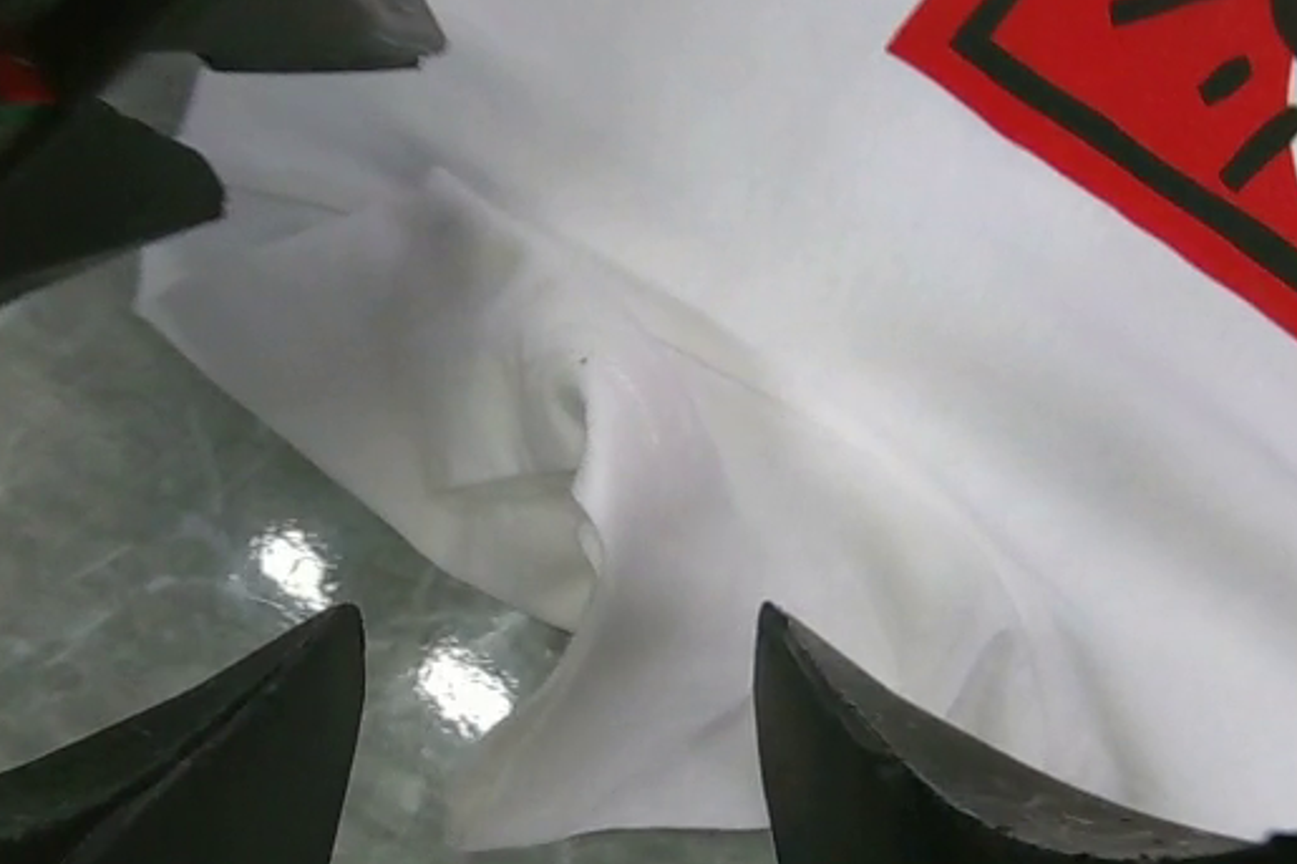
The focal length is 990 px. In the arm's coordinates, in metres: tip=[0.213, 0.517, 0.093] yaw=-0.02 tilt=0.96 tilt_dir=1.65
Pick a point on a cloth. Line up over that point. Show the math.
Cloth: pixel (678, 316)
Where the gripper would land: (616, 622)
Error right in the picture: about 0.014 m
Error up in the picture: about 0.068 m
Picture right, in the arm's axes = (cos(yaw), sin(yaw)) = (cos(-0.02), sin(-0.02)) = (1.000, -0.020)
Picture up, in the arm's axes = (-sin(yaw), cos(yaw)) = (0.020, 1.000)
Move = error right * picture right + error up * picture up = 0.014 * (1.000, -0.020) + 0.068 * (0.020, 1.000) = (0.015, 0.068) m
New position = tip + move = (0.213, 0.517) + (0.015, 0.068) = (0.228, 0.585) m
Distance to move = sqrt(0.015^2 + 0.068^2) = 0.070 m
Lined up before moving (within 0.02 m)? 0.070 >= 0.02, so no
